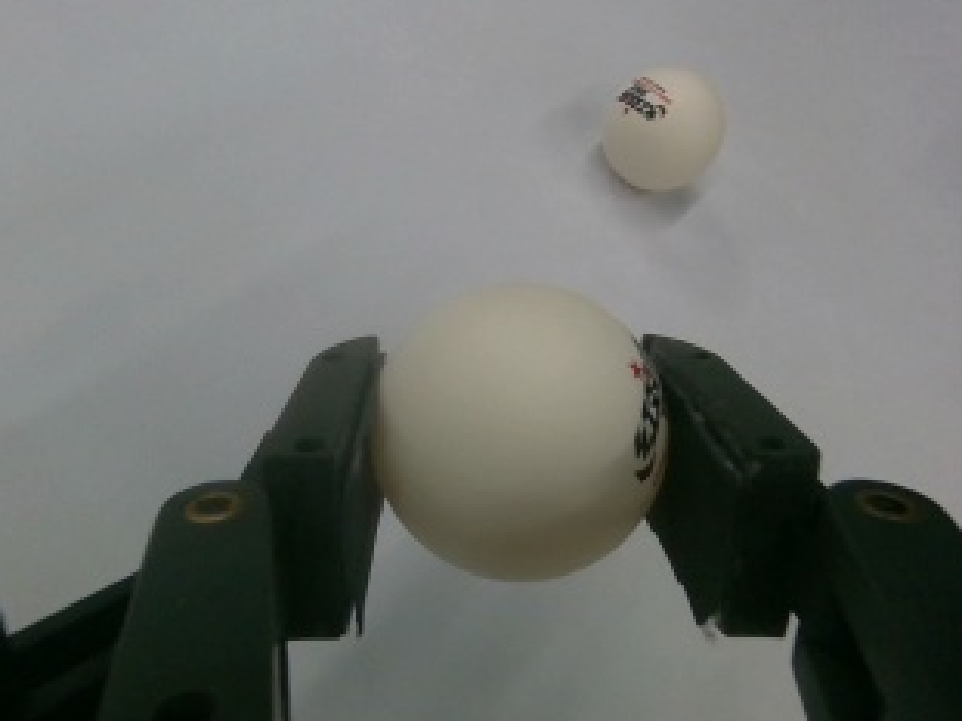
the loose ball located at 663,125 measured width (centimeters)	3.7
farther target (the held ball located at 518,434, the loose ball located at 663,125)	loose ball
